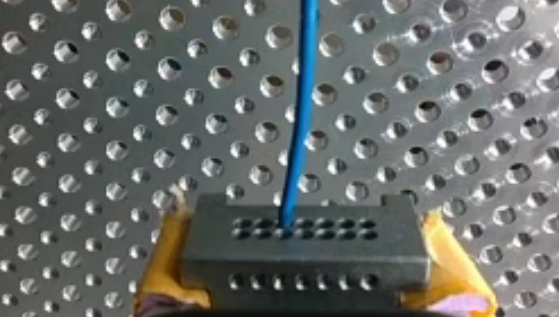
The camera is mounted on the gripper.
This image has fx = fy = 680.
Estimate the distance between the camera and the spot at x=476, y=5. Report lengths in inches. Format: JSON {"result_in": 9.3}
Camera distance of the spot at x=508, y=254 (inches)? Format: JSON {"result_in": 11.2}
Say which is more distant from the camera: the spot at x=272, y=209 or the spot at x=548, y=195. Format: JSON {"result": "spot at x=548, y=195"}
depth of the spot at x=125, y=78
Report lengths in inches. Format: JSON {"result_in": 10.5}
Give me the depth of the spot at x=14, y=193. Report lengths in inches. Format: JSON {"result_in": 11.7}
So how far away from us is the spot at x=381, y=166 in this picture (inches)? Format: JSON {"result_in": 10.7}
